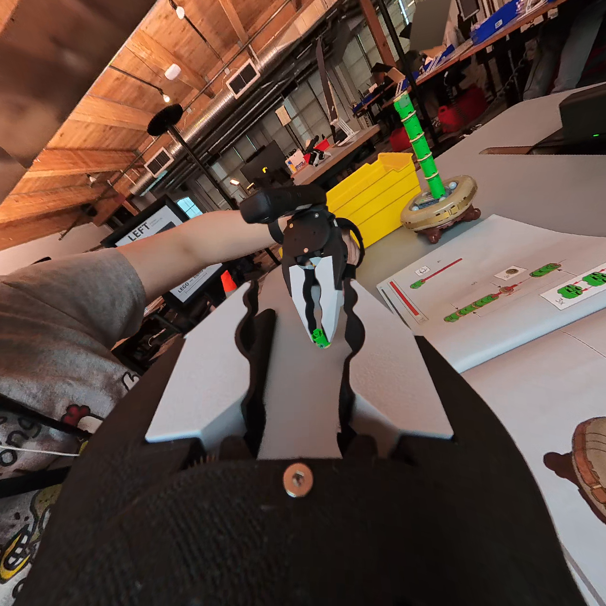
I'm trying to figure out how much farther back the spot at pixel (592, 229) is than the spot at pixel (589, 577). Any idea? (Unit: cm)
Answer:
Close to 12.5 centimeters.
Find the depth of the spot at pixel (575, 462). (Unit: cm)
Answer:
Approximately 13.8 centimeters.
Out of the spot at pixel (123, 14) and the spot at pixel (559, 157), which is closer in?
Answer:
The spot at pixel (559, 157) is closest.
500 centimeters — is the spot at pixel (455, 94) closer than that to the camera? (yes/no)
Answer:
Yes.
